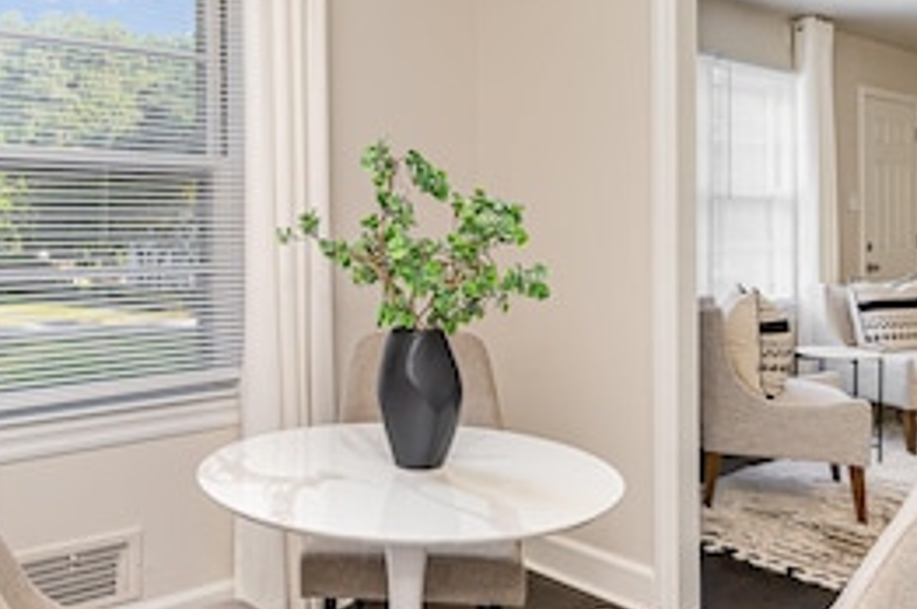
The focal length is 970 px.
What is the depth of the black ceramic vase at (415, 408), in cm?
185.8
